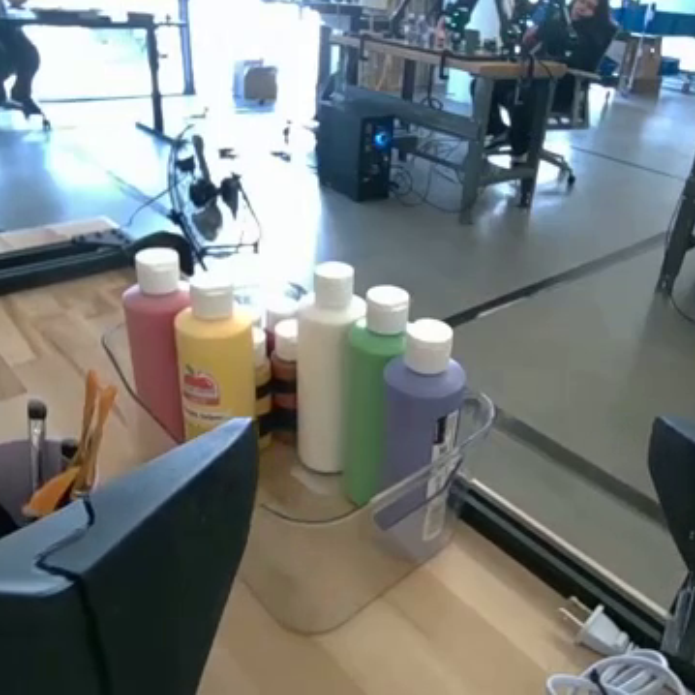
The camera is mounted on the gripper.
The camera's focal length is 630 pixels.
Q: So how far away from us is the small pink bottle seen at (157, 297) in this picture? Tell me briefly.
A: Depth: 420 millimeters.
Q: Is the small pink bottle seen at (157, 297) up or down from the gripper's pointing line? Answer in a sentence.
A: Move the gripper down.
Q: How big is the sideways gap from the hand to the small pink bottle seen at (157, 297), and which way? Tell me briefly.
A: 180 millimeters to the left.
